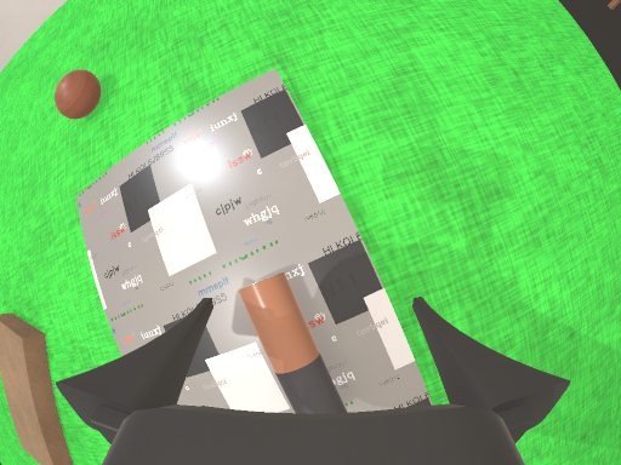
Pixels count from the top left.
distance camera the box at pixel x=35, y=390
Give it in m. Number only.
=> 0.142
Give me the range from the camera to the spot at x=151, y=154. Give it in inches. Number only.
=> 5.6
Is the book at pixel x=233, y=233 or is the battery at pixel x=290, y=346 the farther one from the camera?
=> book
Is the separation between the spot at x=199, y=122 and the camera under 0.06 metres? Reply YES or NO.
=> NO
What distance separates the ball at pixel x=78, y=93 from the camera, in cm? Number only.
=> 14.3
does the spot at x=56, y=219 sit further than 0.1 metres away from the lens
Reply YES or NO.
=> YES
